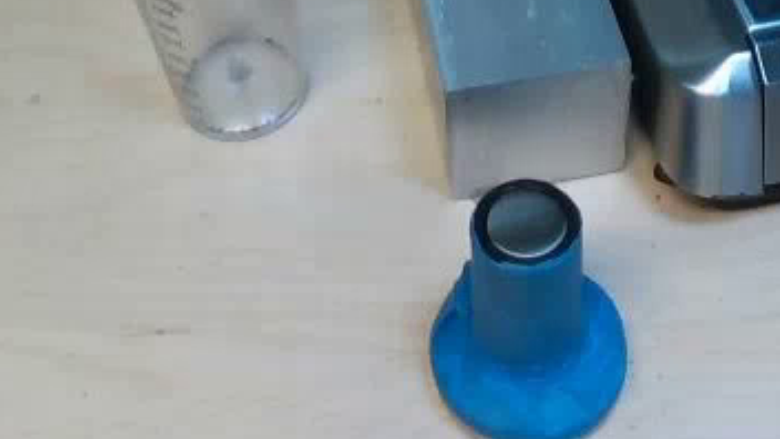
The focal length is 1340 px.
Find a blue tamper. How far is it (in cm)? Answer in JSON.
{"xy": [528, 333], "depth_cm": 32.7}
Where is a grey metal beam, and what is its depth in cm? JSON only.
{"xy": [528, 49], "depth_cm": 36.0}
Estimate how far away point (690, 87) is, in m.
0.351
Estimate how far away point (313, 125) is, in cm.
41.4
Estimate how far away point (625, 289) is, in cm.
37.0
